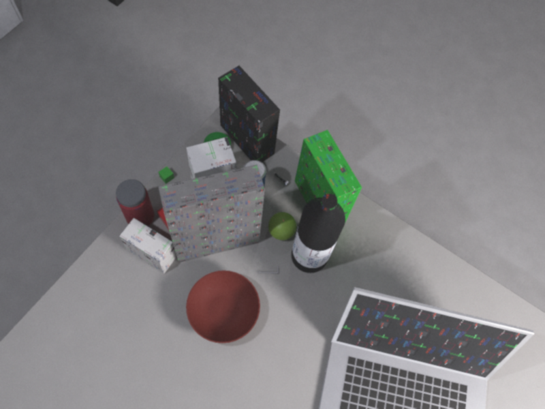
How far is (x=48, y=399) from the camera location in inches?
45.54

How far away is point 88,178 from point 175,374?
41.82 inches

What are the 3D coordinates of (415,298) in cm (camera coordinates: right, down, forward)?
(33.3, 21.7, 129.2)

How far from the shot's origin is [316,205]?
107.0cm

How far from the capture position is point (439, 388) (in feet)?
3.94

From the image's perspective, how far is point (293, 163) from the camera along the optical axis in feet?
4.66

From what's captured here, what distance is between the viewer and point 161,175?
135.4cm

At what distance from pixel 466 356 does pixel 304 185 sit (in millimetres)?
518

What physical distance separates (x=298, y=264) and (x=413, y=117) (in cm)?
117.7

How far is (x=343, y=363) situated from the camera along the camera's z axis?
3.970ft

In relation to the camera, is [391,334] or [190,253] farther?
[190,253]

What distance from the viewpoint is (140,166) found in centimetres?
206.5

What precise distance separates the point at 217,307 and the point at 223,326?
45 mm

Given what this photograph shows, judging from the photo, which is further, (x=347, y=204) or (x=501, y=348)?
(x=347, y=204)

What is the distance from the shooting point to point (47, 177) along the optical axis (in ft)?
6.64

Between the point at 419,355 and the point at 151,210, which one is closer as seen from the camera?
the point at 419,355

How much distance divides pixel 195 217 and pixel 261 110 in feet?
1.00

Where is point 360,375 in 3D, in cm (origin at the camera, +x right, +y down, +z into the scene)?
(18.9, 36.8, 120.1)

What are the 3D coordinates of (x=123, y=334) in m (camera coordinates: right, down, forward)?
(-0.326, 0.284, 1.219)

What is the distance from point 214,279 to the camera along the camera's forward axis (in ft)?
4.12

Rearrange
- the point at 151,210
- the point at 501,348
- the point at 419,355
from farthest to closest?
the point at 151,210, the point at 419,355, the point at 501,348

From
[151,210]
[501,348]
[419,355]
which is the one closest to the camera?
[501,348]

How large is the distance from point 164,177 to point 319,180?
0.39 metres
